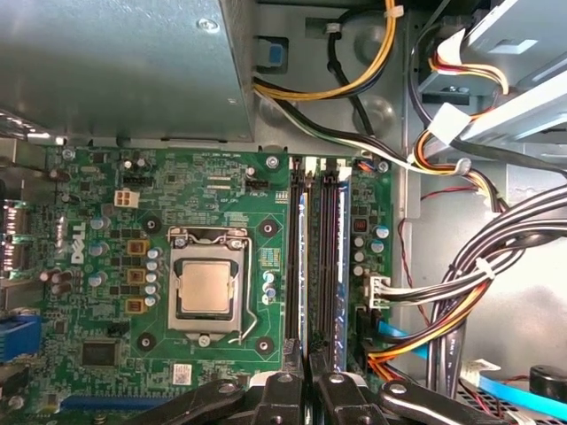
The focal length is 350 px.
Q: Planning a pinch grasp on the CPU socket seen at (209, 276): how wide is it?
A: 49 mm
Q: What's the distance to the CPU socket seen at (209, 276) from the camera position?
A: 220 mm
